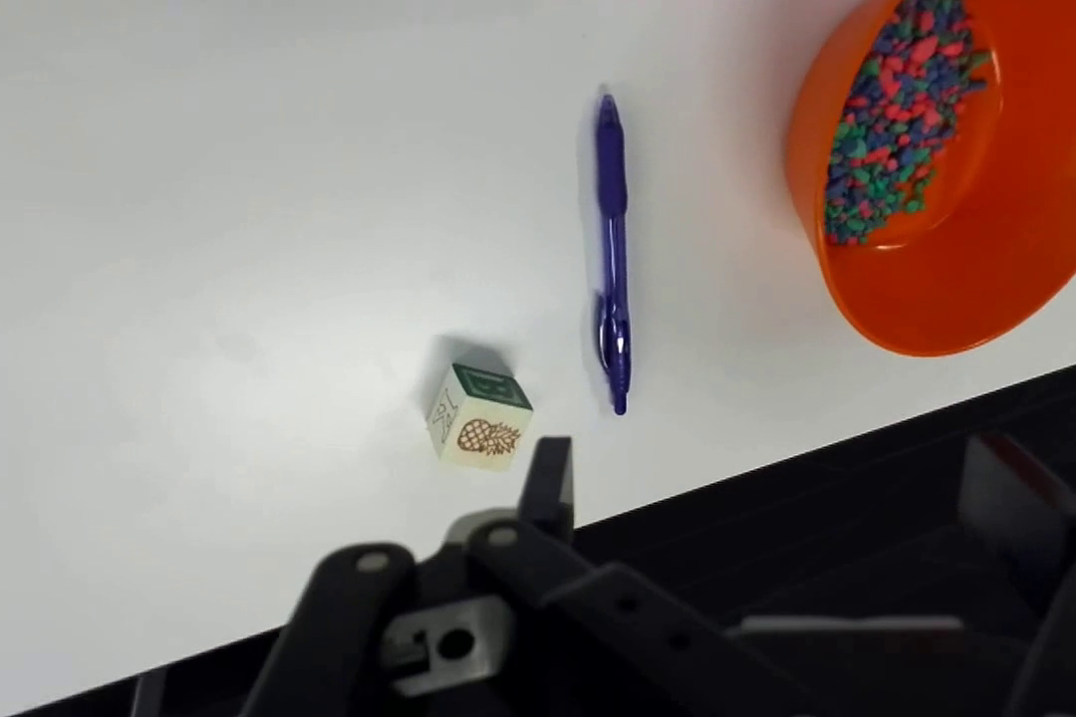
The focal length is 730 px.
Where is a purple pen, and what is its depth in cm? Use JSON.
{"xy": [613, 238], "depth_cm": 30.2}
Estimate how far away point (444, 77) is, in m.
0.258
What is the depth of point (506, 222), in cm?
28.9
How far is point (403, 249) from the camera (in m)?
0.277
